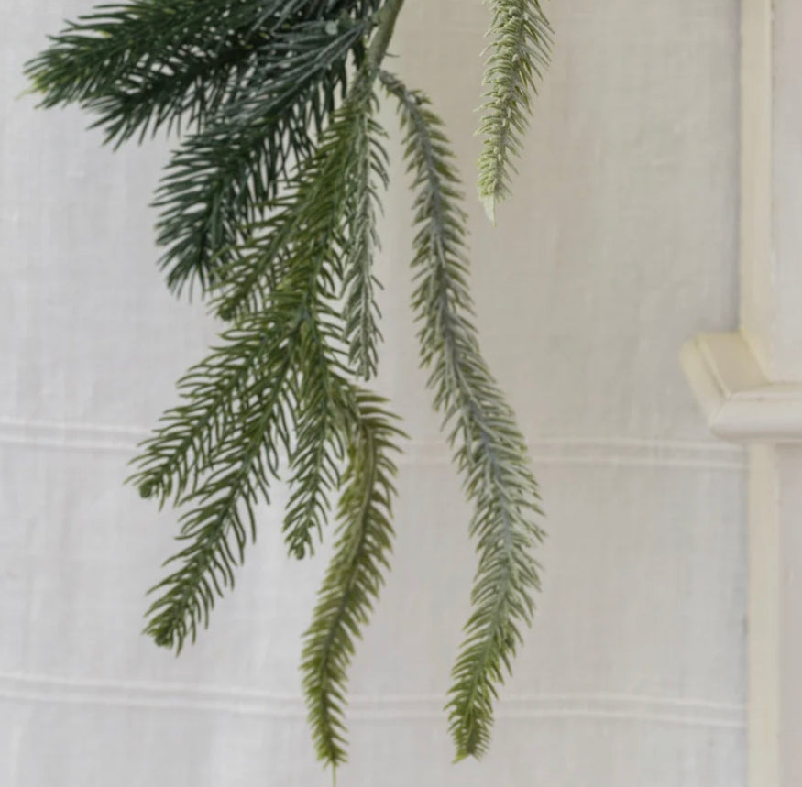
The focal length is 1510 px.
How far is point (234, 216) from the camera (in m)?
0.635
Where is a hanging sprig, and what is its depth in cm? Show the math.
Location: (469, 427)
Edge pixels: (419, 92), (483, 752)
Apparent span = sqrt((483 - 419)^2 + (752 - 92)^2) = 663 px
Actual span ≈ 27.0 cm
Distance = focal length * actual span / apparent span = 1510 * 27.0 / 663 = 61.5 cm
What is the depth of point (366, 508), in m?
0.669
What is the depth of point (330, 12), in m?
0.632
